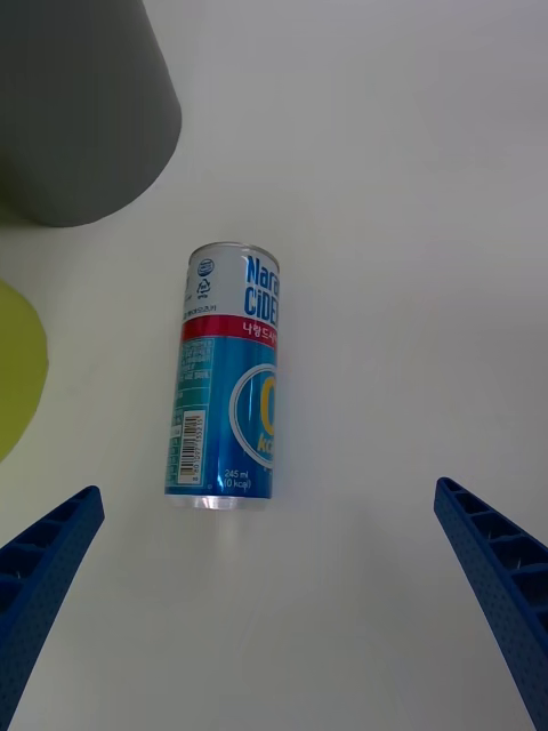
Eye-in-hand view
Operator: For this image, determine the depth of the can at [227, 372]. Use a full sentence.
Robot: As far as I can tell, the can at [227, 372] is 214 millimeters from the camera.
Operator: does the spot at [337, 464] sit further than 300 millimeters away from the lens
Reply YES or NO.
Robot: NO
Operator: Need the farther of the spot at [323, 337] and the spot at [198, 149] from the camera. Use a full sentence.
Robot: When the spot at [323, 337] and the spot at [198, 149] are compared by camera distance, the farther is the spot at [198, 149].
Operator: Need depth of the spot at [99, 142] from the camera. Use a full sentence.
Robot: The distance between the lens and the spot at [99, 142] is 271 millimeters.
Operator: What's the range from the camera to the spot at [384, 352]? Use a full sentence.
Robot: The spot at [384, 352] lies at roughly 248 millimeters from the camera.
Operator: How far away does the spot at [493, 368] sit from the point where this was shot? Use a full sentence.
Robot: The distance between the lens and the spot at [493, 368] is 232 millimeters.
Operator: How far is the spot at [50, 195] from where the picture was taken? Use a full sentence.
Robot: Along the camera's viewing axis, the spot at [50, 195] is 296 millimeters out.
Operator: What's the spatial distance between the spot at [50, 195] and the can at [227, 372]? Use a full sentence.
Robot: distance from the spot at [50, 195] to the can at [227, 372] is roughly 191 millimeters
